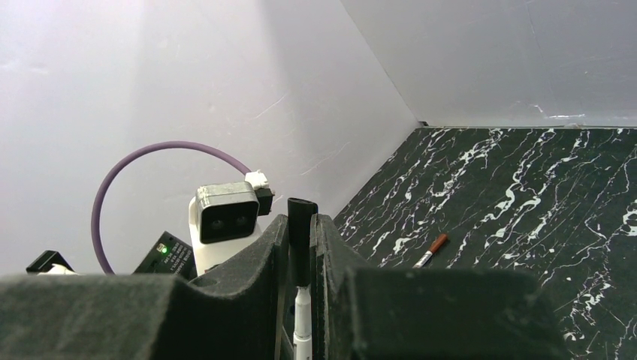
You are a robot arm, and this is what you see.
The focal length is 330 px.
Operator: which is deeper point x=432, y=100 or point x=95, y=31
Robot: I think point x=432, y=100.
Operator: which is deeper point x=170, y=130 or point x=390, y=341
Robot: I think point x=170, y=130.
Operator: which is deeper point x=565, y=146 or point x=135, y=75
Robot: I think point x=135, y=75.
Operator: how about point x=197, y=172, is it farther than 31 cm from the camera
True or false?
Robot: True.
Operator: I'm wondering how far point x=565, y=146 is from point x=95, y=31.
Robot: It's about 90.5 cm.
